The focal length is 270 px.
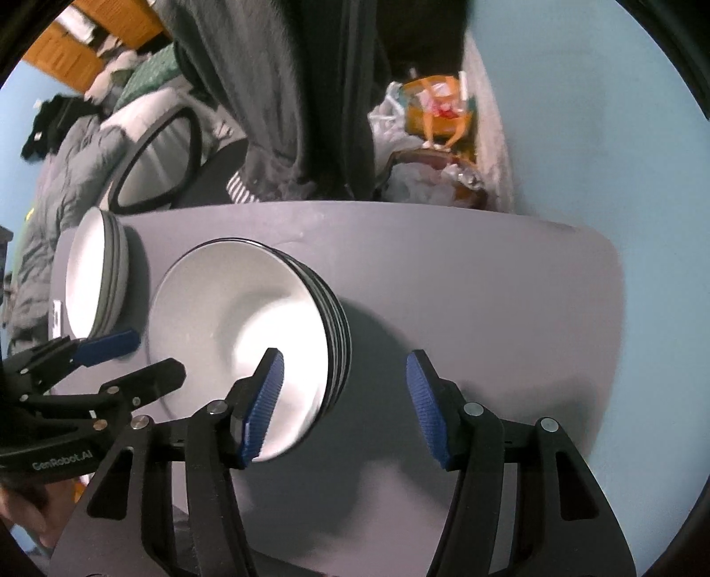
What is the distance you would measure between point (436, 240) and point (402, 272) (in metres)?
0.031

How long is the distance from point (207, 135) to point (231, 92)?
0.952 meters

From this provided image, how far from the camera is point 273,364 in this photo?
102 millimetres

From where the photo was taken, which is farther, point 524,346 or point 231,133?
point 231,133

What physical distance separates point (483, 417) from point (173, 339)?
0.162 m

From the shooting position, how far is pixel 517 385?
15.5 centimetres

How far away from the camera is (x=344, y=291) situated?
7.35 inches

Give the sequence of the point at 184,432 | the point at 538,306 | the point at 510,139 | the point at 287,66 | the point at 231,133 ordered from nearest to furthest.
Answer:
the point at 184,432 < the point at 538,306 < the point at 287,66 < the point at 510,139 < the point at 231,133

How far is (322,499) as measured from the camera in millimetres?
178

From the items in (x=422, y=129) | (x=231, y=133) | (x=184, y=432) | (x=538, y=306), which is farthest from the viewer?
(x=231, y=133)

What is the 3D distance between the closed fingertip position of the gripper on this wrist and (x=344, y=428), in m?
0.080

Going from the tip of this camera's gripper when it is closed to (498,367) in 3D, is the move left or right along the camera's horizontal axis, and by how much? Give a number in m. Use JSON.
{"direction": "right", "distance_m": 0.099}

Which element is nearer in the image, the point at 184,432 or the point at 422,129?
the point at 184,432

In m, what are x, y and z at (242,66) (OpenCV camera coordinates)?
(-0.131, -0.285, 0.239)

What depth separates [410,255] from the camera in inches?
7.03

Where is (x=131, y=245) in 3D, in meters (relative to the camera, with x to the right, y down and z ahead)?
(-0.260, -0.059, 0.256)

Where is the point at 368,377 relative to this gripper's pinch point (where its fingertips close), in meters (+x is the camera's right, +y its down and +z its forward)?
(0.014, 0.020, 0.051)

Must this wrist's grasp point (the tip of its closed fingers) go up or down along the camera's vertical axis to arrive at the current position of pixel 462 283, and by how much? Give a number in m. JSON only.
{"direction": "up", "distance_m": 0.043}

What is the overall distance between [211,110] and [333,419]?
4.685 ft

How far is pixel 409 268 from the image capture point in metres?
0.178

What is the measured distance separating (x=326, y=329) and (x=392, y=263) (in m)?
0.092

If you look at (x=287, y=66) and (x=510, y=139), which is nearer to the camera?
(x=287, y=66)

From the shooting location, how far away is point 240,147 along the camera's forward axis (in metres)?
0.492

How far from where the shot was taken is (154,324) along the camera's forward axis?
13.2 cm

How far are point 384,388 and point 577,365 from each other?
0.481 feet

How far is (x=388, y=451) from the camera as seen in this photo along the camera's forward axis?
172mm

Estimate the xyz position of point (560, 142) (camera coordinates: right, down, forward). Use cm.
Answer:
(25.9, -18.3, 22.0)
